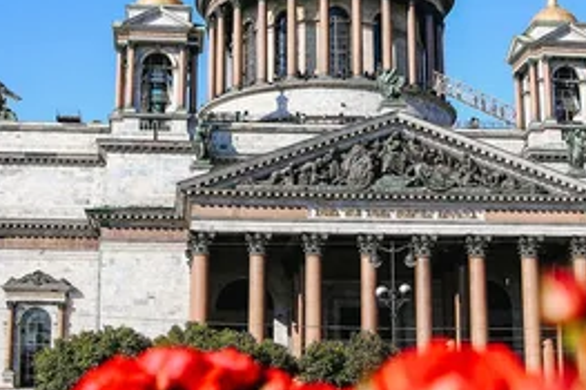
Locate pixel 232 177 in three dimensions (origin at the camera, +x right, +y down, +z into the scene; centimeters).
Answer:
(-224, -68, 4187)

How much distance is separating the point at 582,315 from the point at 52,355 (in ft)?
116

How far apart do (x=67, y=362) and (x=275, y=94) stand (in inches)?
890

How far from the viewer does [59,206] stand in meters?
47.9

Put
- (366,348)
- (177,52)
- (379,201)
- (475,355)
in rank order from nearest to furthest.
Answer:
(475,355) < (366,348) < (379,201) < (177,52)

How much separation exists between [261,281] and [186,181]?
466cm

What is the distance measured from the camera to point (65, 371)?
34625 mm

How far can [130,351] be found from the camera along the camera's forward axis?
34756 mm

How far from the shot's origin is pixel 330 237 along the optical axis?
4232 cm

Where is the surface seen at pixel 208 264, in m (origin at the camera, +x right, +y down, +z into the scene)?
(-3.32, 2.70, 44.04)

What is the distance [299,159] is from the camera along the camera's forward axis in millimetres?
42389

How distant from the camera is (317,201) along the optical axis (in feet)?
138

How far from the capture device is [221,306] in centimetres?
4681

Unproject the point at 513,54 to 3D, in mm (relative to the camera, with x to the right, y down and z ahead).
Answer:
(10681, -6800, 53748)

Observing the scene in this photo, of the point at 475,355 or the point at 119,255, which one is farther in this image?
the point at 119,255

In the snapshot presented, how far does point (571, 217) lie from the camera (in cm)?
4298

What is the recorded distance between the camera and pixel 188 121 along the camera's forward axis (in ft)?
159

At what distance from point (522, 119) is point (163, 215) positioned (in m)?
18.7

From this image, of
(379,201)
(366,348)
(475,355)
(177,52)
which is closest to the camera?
(475,355)

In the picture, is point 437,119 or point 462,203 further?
point 437,119

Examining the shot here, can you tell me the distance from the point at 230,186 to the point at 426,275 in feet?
26.2

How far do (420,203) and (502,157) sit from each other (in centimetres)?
378

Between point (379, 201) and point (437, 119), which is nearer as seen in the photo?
point (379, 201)
